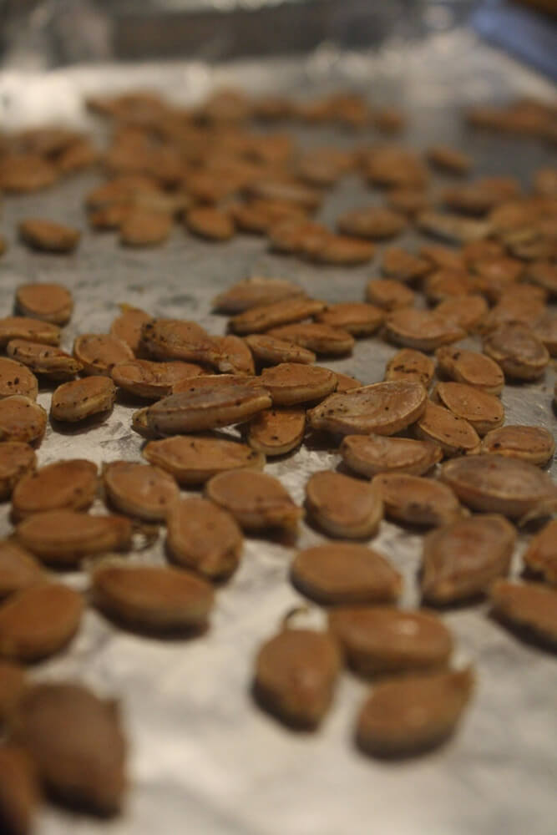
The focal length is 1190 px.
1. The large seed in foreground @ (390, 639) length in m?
0.015 m
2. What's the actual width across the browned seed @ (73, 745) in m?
0.010 m
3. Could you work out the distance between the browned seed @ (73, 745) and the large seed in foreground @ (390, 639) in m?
0.039 m
